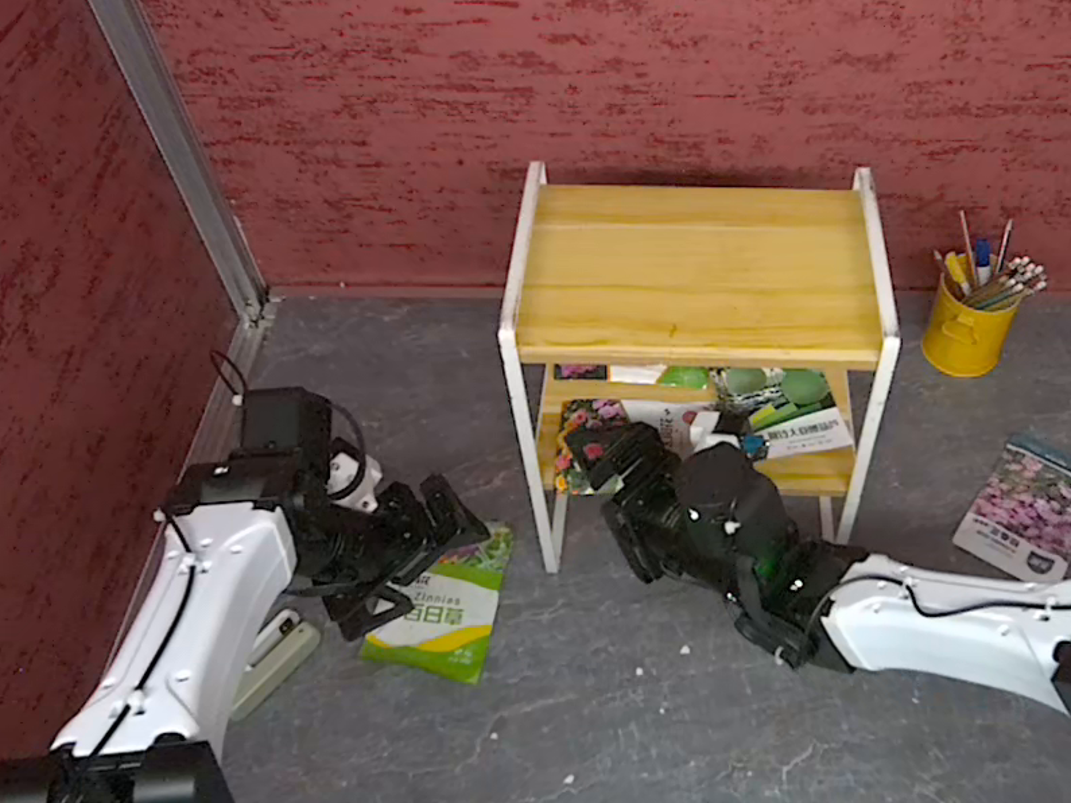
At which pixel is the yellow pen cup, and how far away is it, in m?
(970, 328), 1.088 m
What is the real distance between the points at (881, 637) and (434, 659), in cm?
48.2
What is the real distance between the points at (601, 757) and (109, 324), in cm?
64.1
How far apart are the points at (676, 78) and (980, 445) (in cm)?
52.4
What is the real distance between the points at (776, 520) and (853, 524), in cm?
23.7
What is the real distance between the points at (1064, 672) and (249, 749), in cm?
71.6
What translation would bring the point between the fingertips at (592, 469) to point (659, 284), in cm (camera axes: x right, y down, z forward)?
6.0, -15.4, -8.2
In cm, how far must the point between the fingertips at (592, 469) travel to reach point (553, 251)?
19.4
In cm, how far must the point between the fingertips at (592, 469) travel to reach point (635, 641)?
19.6
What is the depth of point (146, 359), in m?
1.041
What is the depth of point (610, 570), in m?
0.987
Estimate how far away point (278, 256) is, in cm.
123.2
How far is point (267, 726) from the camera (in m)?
0.887
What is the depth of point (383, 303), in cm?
122.5
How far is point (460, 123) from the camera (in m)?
1.070
